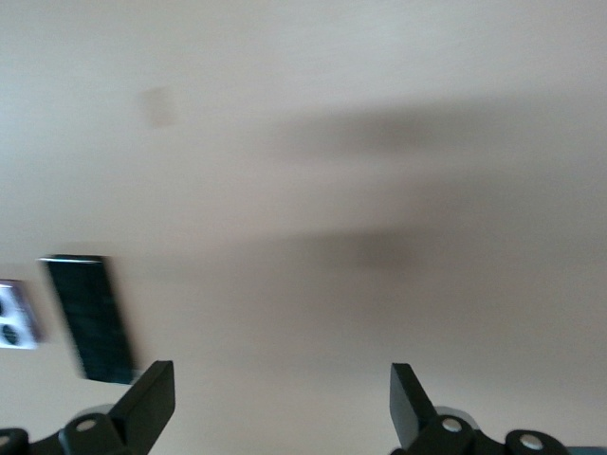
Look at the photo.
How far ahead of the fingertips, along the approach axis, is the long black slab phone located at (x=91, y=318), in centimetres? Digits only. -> 23.0
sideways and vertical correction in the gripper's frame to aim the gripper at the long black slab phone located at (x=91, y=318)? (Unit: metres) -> left: 0.225; down: 0.054
